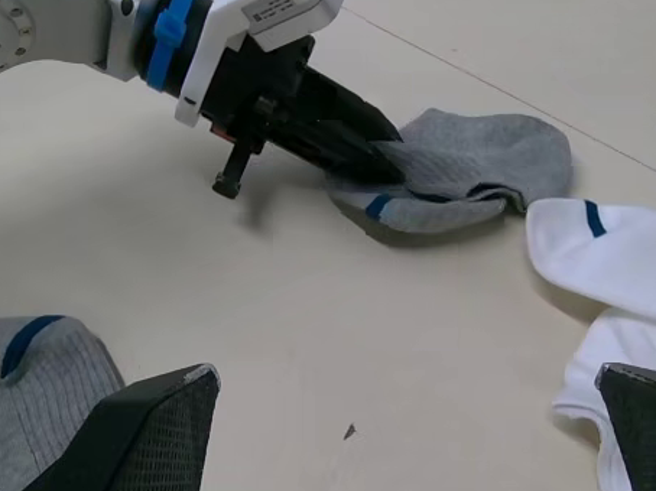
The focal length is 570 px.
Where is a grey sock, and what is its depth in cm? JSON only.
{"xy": [473, 168], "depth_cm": 29.1}
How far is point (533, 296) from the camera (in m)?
0.252
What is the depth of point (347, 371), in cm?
23.1
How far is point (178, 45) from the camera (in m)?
0.249
